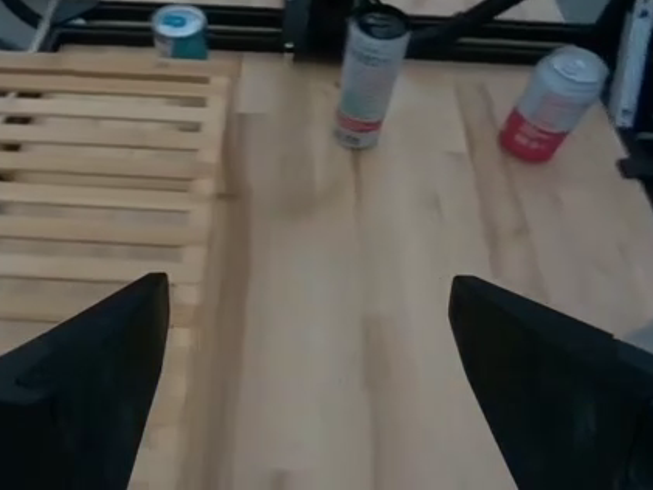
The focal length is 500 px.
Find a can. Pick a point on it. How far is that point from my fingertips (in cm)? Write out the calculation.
Where the fingertips would meet: at (322, 303), depth: about 11.0 cm
Can: at (568, 79), depth: about 49.2 cm
Ahead = object depth - fingertip depth = 49.2 - 11.0 = 38.2 cm
Right of the fingertips: about 27.8 cm
Down from the fingertips: about -15.3 cm
Total distance = sqrt(ahead^2 + right^2 + down^2) = sqrt(38.2^2 + 27.8^2 + (-15.3)^2) = 49.7 cm
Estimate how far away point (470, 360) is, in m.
0.10
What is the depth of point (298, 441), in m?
0.41
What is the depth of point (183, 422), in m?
0.26
